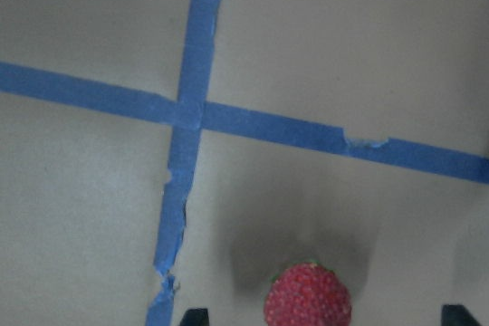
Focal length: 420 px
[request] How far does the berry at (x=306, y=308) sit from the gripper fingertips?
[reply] Roughly 2.8 centimeters.
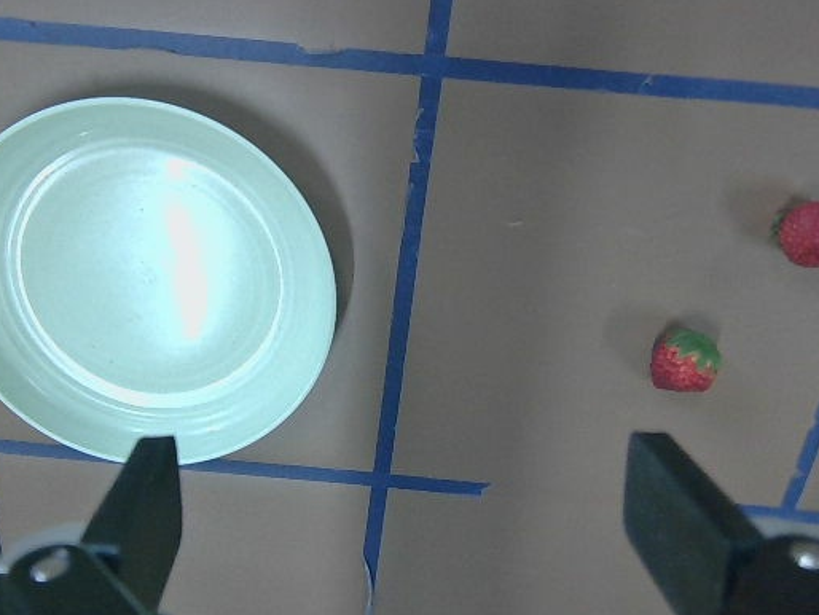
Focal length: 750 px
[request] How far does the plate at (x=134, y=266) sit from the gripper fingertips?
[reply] Roughly 25.7 centimeters.
